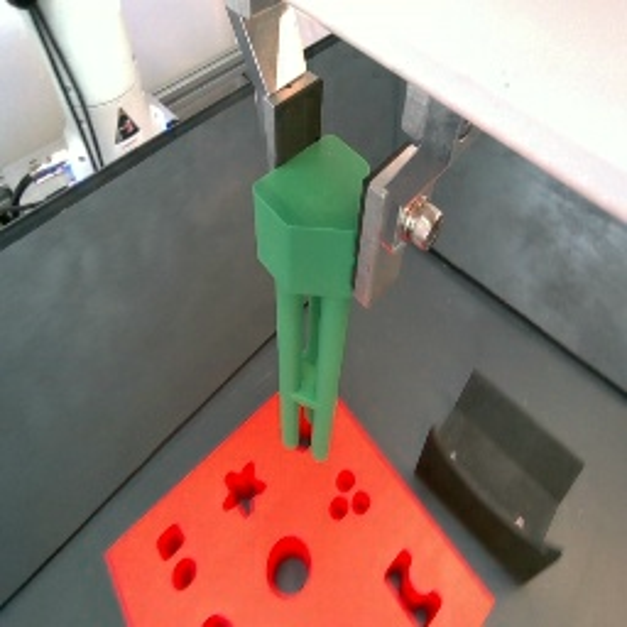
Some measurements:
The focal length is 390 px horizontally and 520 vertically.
Input: Determine whether the point at (x=47, y=113) or the point at (x=598, y=390) is closer to the camera.
Output: point at (x=598, y=390)
Input: depth of the point at (x=601, y=459)
(in inches) Leave out the unit.
Output: 16.0
Input: Can you tell how far the point at (x=292, y=162) is from the camera? (in inches) Leave out the unit.
Output: 5.5
Input: Can you tell how far the point at (x=62, y=329) is from the camera? (in inches) Leave out the unit.
Output: 14.6
Input: what depth is the point at (x=500, y=552) at
(in inches) Leave out the unit.
Output: 13.7
Input: Please tell me the depth of the point at (x=111, y=405) as seen from the camera. (in inches) Leave out the unit.
Output: 15.6
Input: Between the point at (x=598, y=390) and the point at (x=111, y=405), what's the distance? (in inches) Leave out the unit.
Output: 21.5
